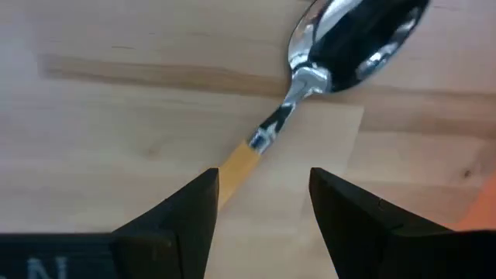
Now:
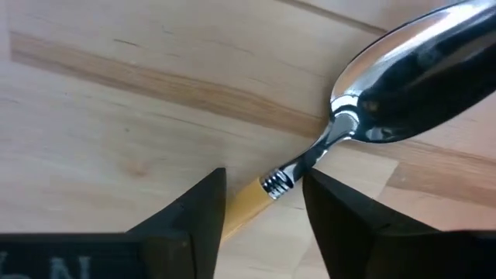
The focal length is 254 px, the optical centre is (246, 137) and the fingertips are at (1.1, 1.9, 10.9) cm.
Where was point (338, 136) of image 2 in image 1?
[302, 93]
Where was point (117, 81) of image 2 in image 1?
[123, 79]
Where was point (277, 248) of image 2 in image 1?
[277, 202]
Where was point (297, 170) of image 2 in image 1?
[276, 125]
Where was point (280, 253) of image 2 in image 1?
[280, 207]
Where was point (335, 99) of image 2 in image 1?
[291, 61]
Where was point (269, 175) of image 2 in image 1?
[252, 134]
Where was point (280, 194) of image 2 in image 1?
[264, 148]
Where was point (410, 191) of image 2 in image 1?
[383, 132]
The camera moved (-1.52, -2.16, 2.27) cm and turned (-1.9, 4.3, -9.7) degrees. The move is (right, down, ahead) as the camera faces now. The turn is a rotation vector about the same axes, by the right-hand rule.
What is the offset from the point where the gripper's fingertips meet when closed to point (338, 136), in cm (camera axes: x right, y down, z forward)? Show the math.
Match in image 1: (302, 93)
Lens distortion: small
With the camera's turn undone = (302, 93) rotated by (1.9, -4.3, 9.7) degrees = (290, 93)
Disparity in x = 290 - 338 = -48 px
Pixels from centre = 290 - 246 = 44 px
Depth = (focal length · move right - pixels from centre · move ahead) / disparity = (254 · (-1.52) - 44 · 2.27) / (-48) = (-386.08 - 99.88) / (-48) = -485.96 / (-48) = 10.1 cm
Right of the camera = (x - centre x) · depth / focal length = (338 - 246) · 10.1 / 254 = 3.7 cm
Down from the camera = (y - centre y) · depth / focal length = (136 - 137) · 10.1 / 254 = 0.0 cm
From the fingertips = (right, down, depth) - fingertips = (3.7, 0.0, 10.1) - (1.1, 1.9, 10.9) = (2.6, -1.9, -0.8) cm
Would closing now pinch that exact spot? no
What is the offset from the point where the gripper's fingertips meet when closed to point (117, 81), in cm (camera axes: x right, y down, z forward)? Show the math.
Match in image 1: (123, 79)
Lens distortion: small
With the camera's turn undone = (123, 79) rotated by (1.9, -4.3, 9.7) degrees = (110, 45)
Disparity in y = 45 - 81 = -36 px
Pixels from centre = 45 - 137 = -92 px
Depth = (focal length · move down - pixels from centre · move ahead) / disparity = (254 · (-2.16) - (-92) · 2.27) / (-36) = (-548.64 - (-208.84)) / (-36) = -339.8 / (-36) = 9.4 cm
Right of the camera = (x - centre x) · depth / focal length = (117 - 246) · 9.4 / 254 = -4.8 cm
Down from the camera = (y - centre y) · depth / focal length = (81 - 137) · 9.4 / 254 = -2.1 cm
From the fingertips = (right, down, depth) - fingertips = (-4.8, -2.1, 9.4) - (1.1, 1.9, 10.9) = (-5.9, -4.0, -1.5) cm
Would closing now pinch that exact spot? no
